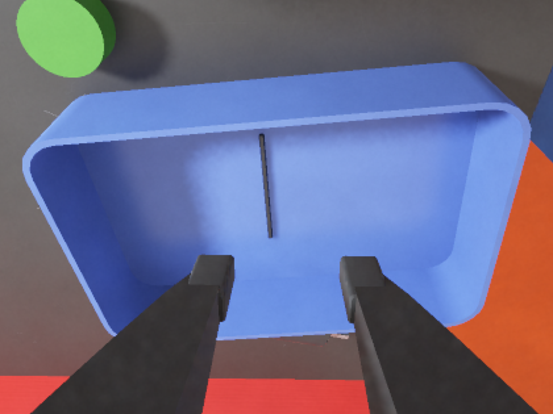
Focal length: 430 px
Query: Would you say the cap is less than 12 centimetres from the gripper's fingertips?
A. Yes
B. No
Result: B.
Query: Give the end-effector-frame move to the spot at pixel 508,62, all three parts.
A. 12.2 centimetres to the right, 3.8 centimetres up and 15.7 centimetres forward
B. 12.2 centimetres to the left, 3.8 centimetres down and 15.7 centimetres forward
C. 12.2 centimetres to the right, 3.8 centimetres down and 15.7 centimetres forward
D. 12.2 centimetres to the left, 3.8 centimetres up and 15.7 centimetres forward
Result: A.
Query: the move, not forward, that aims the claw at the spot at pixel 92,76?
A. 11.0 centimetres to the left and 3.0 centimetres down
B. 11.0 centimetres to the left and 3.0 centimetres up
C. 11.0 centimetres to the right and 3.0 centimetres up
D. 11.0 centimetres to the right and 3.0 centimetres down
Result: B.
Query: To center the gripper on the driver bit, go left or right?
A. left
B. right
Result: A.
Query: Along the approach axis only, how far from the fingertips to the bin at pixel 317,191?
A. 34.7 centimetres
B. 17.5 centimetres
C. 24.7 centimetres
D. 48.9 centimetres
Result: B.
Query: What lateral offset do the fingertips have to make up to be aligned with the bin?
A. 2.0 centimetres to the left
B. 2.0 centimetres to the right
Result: B.
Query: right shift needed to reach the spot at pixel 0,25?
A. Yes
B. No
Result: B.
